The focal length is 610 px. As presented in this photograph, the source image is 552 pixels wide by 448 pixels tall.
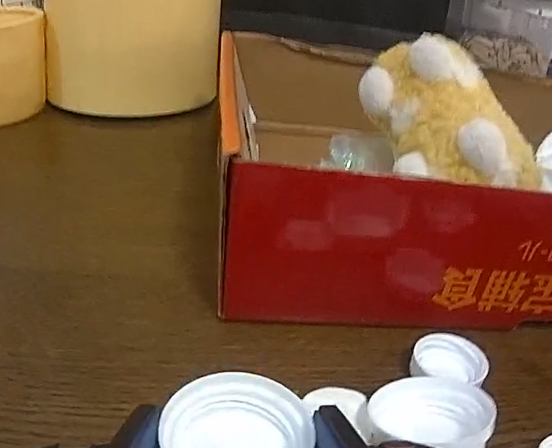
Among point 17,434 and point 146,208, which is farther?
point 146,208

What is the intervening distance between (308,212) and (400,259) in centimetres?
4.3

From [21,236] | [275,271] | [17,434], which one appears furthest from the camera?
[21,236]

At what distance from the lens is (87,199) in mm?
327

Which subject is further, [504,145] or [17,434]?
[504,145]

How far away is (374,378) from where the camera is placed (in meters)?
0.226

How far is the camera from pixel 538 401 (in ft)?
0.724

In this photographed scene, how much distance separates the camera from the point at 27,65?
0.413 m

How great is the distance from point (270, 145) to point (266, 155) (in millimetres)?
17

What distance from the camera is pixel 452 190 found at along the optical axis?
0.712ft

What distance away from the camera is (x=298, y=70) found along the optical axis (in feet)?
1.387

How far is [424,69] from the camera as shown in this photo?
250 mm

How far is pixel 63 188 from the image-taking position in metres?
0.338

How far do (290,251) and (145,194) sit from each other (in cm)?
14.0

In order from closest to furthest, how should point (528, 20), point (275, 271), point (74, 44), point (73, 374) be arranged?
point (73, 374) < point (275, 271) < point (74, 44) < point (528, 20)

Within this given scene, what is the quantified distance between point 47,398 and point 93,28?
0.299 meters

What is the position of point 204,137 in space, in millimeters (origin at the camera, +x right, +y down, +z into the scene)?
(-49, -60, 421)

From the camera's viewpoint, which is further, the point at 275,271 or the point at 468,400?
the point at 275,271

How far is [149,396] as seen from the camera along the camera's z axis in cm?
20.5

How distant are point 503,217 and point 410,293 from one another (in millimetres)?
49

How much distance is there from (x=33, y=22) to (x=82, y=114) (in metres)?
0.082

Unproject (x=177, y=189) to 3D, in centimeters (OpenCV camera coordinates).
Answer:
(-5.6, -2.0, 34.9)

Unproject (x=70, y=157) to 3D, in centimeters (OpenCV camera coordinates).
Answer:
(-13.1, -4.4, 37.5)
